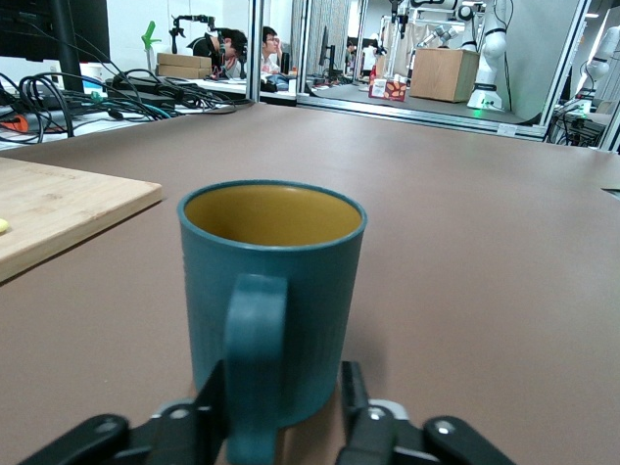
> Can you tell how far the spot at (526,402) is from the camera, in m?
Roughly 0.201 m.
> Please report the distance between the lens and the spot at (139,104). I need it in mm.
Roughly 909 mm.
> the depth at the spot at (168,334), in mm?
Roughly 224 mm.
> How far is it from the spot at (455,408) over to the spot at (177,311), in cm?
Roughly 17.3 cm.
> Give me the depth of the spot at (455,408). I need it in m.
Roughly 0.193 m.
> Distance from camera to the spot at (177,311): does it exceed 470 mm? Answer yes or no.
No.
